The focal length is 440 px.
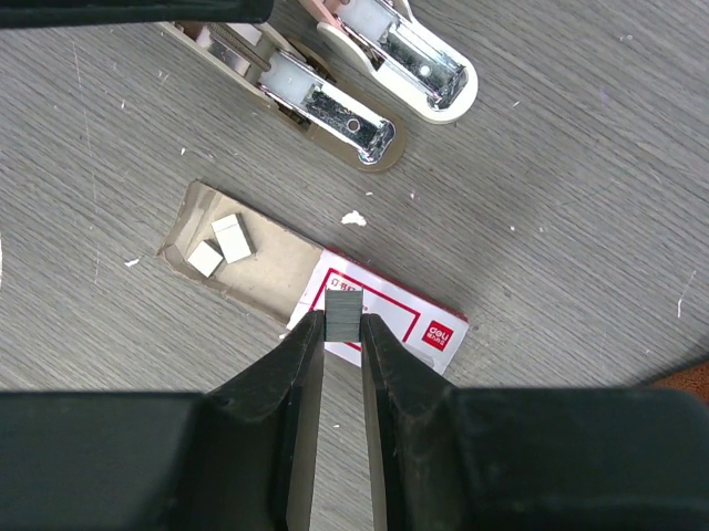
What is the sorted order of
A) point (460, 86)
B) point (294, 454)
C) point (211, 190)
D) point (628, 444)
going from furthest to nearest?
1. point (211, 190)
2. point (460, 86)
3. point (294, 454)
4. point (628, 444)

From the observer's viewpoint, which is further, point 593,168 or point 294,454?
point 593,168

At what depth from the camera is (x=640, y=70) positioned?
172 mm

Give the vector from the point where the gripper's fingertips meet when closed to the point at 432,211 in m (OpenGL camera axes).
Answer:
(0.038, 0.043, -0.038)

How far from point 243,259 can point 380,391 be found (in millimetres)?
127

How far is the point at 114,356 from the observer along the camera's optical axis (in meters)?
0.211

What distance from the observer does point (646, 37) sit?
17.0 cm

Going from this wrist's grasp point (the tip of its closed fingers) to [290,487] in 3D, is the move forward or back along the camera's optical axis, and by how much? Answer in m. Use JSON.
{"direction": "back", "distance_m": 0.078}

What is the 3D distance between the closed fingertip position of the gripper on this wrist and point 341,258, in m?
0.040

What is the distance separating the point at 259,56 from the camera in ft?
0.531

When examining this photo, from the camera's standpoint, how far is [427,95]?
17.2 centimetres

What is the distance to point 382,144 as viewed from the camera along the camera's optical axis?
7.09 inches

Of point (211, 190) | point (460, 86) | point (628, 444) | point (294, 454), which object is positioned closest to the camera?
point (628, 444)

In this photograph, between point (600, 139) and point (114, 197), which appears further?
point (114, 197)

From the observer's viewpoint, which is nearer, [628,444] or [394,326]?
[628,444]

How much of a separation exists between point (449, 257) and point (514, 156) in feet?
0.163

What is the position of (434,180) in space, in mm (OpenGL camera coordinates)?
(37, 38, -185)

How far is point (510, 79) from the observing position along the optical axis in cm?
17.7

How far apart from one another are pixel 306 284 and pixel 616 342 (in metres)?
0.137

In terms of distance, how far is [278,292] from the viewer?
0.644 feet

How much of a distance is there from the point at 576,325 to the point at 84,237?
22.8 cm

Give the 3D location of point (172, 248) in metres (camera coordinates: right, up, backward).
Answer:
(-0.081, 0.010, -0.199)

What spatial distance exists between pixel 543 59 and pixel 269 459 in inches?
7.33

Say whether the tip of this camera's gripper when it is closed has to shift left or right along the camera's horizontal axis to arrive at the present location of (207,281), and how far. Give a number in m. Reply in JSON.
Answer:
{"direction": "left", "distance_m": 0.062}

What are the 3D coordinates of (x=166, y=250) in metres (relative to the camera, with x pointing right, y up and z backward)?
(-0.084, 0.009, -0.200)

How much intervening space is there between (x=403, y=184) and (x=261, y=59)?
2.93 inches

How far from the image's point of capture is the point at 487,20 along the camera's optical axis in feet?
0.575
